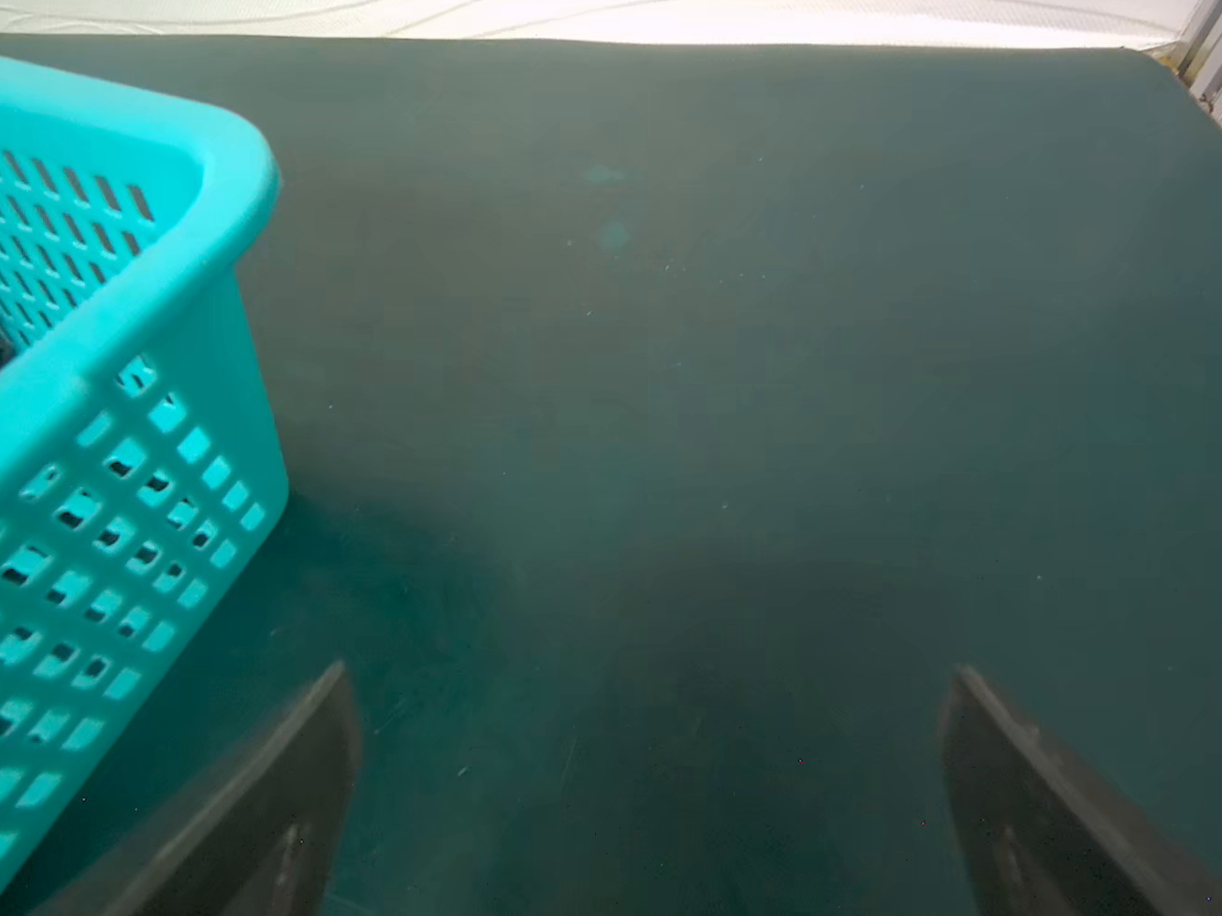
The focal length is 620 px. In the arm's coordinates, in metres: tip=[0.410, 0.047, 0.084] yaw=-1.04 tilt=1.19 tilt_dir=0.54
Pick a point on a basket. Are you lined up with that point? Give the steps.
Basket: pixel (25, 587)
Spot straight below the gripper: (629, 806)
Error right in the picture ≈ -0.118 m
Error up in the picture ≈ 0.024 m
Picture right, in the arm's axes = (cos(yaw), sin(yaw)) = (cos(-1.04), sin(-1.04)) = (0.506, -0.862)
Picture up, in the arm's axes = (-sin(yaw), cos(yaw)) = (0.862, 0.506)
Move = error right × picture right + error up × picture up = -0.118 × (0.506, -0.862) + 0.024 × (0.862, 0.506) = (-0.039, 0.114) m
New position = tip + move = (0.410, 0.047) + (-0.039, 0.114) = (0.371, 0.161) m
Distance to move = √((-0.039)² + 0.114²) = 0.120 m
Lined up (within 0.02 m)? 0.120 ≥ 0.02, so no
